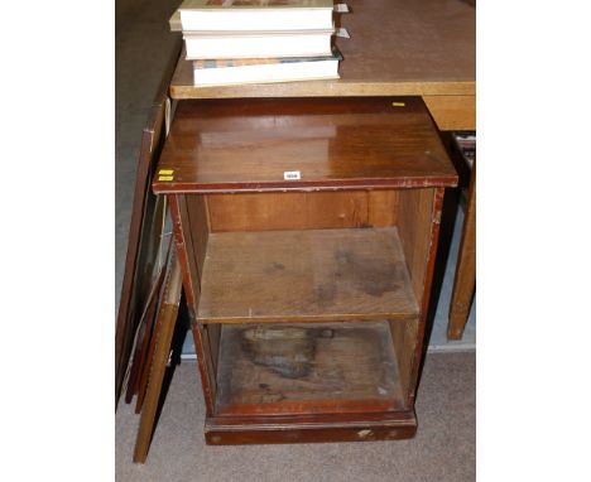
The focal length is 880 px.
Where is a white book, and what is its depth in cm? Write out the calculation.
Location: (258, 44)
Endpoints: (187, 46), (330, 43)
Size in the image = √((330 − 187)² + (46 − 43)²) = 143 px
True size ≈ 28.0 cm
Depth = focal length × true size ÷ size in the image = 880 × 28.0 ÷ 143 = 172.3 cm
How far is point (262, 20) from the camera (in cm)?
169.5
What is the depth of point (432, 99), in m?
1.823
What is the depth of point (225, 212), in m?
2.093
